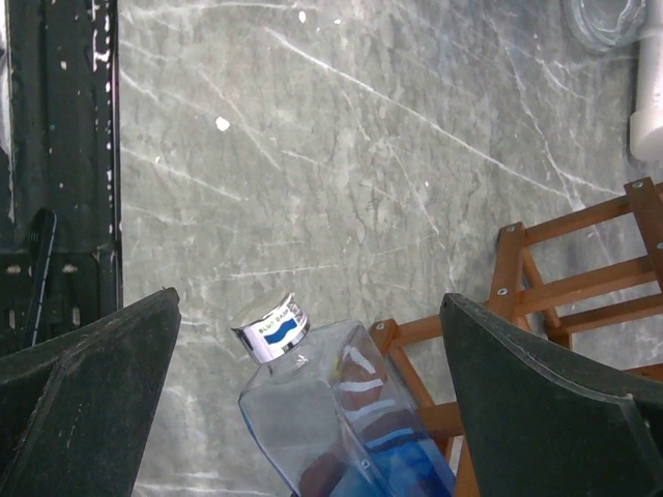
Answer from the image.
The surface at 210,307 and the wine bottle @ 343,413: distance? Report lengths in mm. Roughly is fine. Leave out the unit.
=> 172
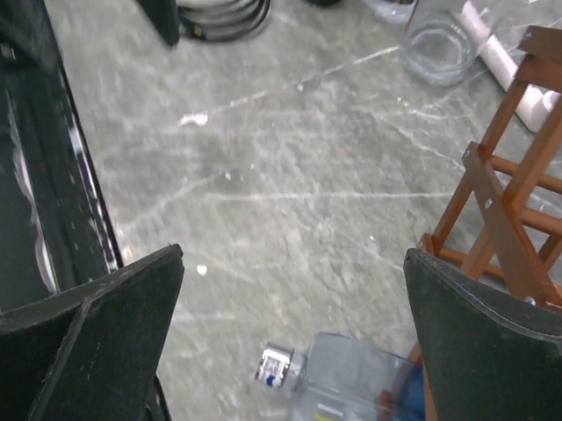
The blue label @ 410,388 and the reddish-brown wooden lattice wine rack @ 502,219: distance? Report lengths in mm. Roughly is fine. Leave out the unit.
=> 152
